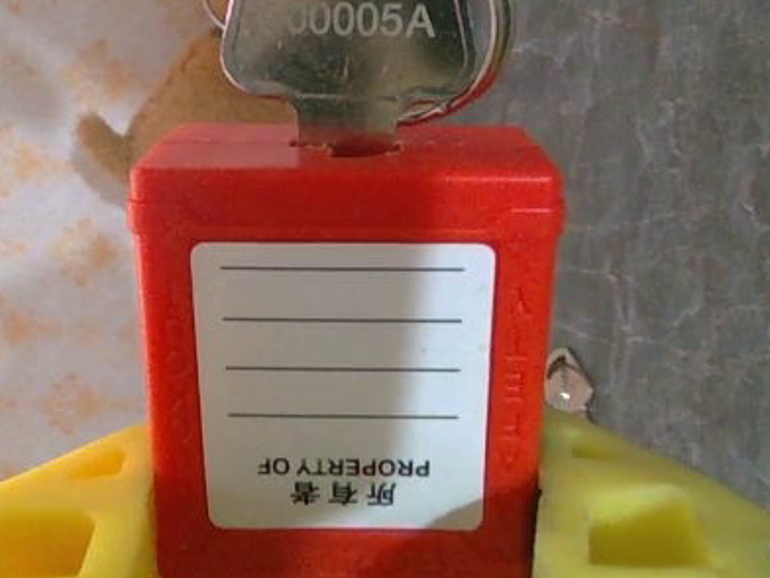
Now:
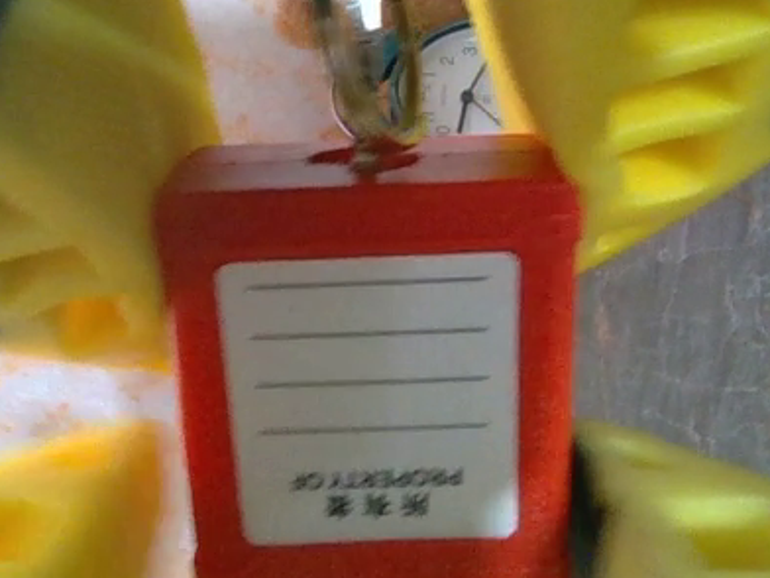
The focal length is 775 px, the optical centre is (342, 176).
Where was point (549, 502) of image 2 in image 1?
moved
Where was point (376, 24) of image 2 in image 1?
moved
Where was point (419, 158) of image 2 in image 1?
moved
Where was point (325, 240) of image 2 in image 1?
moved
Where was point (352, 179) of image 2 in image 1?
moved
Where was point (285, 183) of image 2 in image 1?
moved
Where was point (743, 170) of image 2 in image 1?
moved
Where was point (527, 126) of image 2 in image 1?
moved
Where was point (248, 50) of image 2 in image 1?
out of view
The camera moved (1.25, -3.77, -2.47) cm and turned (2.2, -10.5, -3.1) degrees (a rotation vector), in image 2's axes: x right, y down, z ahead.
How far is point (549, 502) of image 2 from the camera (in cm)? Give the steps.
Match in image 1: it moved, so can't triangulate
Depth by eye ≈ 7.5 cm
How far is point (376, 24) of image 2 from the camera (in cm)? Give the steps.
Match in image 1: it moved, so can't triangulate
Depth by eye ≈ 8.2 cm
